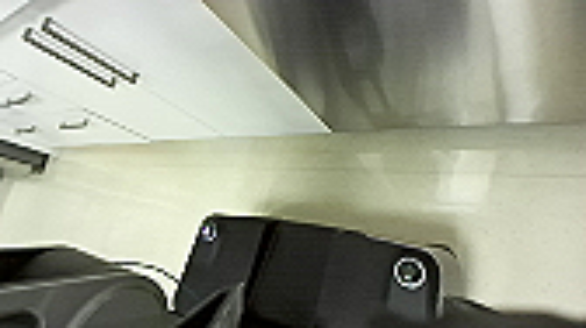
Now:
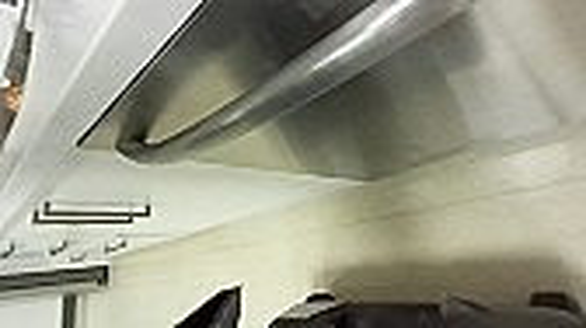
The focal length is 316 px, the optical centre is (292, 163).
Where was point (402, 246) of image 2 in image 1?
[341, 194]
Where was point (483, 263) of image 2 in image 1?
[399, 221]
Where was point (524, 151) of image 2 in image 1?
[463, 143]
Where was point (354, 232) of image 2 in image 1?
[304, 175]
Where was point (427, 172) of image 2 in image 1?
[383, 141]
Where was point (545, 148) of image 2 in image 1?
[479, 144]
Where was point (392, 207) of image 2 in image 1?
[344, 162]
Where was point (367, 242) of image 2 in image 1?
[313, 185]
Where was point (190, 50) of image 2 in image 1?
out of view
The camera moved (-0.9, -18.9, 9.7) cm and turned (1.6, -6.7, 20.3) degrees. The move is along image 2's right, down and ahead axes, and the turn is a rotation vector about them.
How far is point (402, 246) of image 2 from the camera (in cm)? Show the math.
Match in image 1: (341, 194)
Lens distortion: small
With the camera's turn undone = (341, 194) rotated by (-1.6, 6.7, -20.3) degrees = (389, 178)
Shift in y = 178 − 246 = -68 px
Pixels from centre = 178 − 163 = 15 px
Depth = (focal length × move down − pixels from centre × move ahead) / shift = (316 × (-18.9) − 15 × 9.7) / (-68) = (-5972.4 − 145.5) / (-68) = -6117.9 / (-68) = 90.0 cm
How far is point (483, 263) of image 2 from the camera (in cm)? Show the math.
Match in image 1: (399, 221)
Lens distortion: small
With the camera's turn undone = (399, 221) rotated by (-1.6, 6.7, -20.3) degrees = (458, 183)
Shift in y = 183 − 263 = -80 px
Pixels from centre = 183 − 163 = 20 px
Depth = (focal length × move down − pixels from centre × move ahead) / shift = (316 × (-18.9) − 20 × 9.7) / (-80) = (-5972.4 − 194) / (-80) = -6166.4 / (-80) = 77.1 cm
